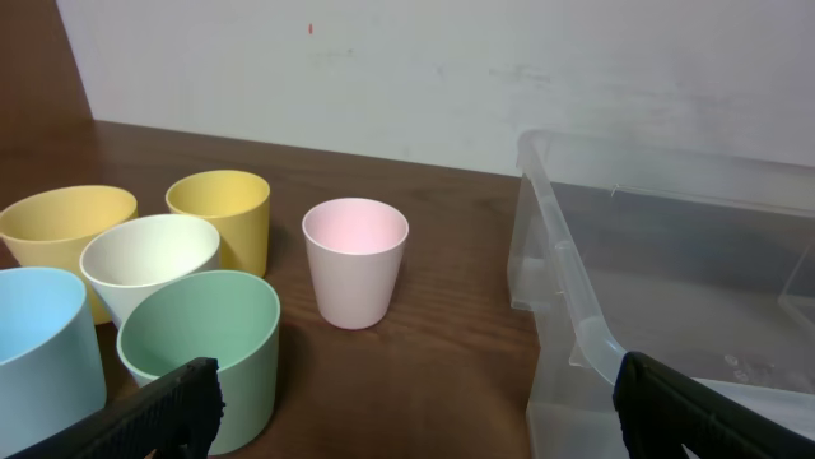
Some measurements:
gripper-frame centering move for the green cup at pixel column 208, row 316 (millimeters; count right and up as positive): [-124, -87]
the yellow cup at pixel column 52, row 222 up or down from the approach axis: down
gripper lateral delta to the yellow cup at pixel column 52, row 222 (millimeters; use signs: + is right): -265
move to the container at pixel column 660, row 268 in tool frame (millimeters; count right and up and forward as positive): [256, -148, 291]
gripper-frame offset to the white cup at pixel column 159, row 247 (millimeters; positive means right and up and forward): [-178, -67, 185]
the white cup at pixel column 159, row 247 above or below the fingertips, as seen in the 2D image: above
